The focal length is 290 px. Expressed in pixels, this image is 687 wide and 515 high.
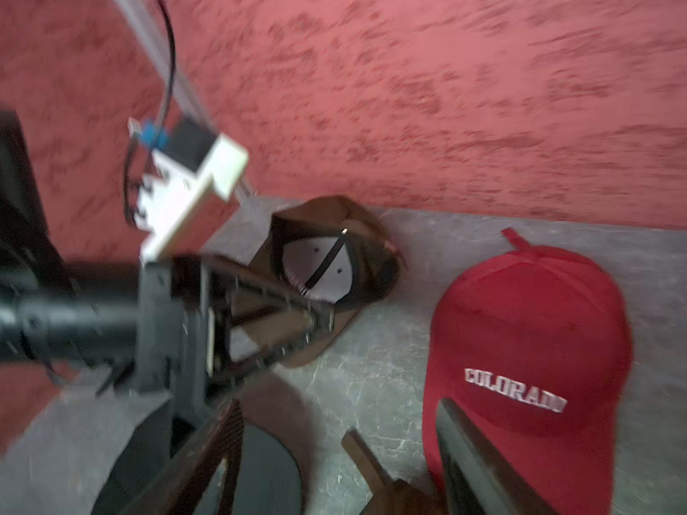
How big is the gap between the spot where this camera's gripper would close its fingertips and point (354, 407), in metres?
0.293

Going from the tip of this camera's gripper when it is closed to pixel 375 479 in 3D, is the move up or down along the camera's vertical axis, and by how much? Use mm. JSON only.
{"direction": "down", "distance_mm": 164}

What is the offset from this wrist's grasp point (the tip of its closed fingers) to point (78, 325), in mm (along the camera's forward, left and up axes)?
(53, 141, 16)

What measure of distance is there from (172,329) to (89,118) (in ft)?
2.107

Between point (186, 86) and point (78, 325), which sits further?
point (186, 86)

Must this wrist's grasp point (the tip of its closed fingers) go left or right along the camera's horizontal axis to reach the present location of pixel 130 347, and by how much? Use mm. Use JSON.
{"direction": "left", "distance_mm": 121}

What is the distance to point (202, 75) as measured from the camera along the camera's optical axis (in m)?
0.622

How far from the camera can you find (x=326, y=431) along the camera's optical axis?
1.154 ft

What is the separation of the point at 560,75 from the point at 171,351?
450 millimetres

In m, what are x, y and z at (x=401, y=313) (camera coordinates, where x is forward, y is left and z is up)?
(0.427, -0.084, -0.077)

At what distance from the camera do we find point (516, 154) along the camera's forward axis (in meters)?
0.415

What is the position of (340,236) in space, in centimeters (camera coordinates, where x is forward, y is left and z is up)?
(52.2, 0.7, 3.6)

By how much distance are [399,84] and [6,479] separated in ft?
2.707

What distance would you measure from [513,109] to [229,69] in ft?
1.700

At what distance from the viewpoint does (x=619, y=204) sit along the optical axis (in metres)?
0.398

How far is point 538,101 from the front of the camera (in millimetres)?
358

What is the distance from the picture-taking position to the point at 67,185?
537 millimetres

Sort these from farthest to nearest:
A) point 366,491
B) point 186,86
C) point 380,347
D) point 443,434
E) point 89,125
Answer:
point 186,86 > point 89,125 > point 380,347 > point 366,491 > point 443,434

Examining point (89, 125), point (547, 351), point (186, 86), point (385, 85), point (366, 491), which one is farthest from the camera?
point (186, 86)

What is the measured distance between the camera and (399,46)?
390 mm

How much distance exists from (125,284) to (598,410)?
382 millimetres

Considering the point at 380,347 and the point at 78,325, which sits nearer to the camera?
the point at 78,325

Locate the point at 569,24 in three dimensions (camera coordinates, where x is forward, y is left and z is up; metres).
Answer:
(0.300, -0.232, 0.224)

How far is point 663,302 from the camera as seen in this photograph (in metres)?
0.337

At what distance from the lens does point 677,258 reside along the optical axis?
36.2 centimetres

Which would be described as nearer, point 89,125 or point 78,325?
point 78,325

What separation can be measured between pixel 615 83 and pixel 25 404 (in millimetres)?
1030
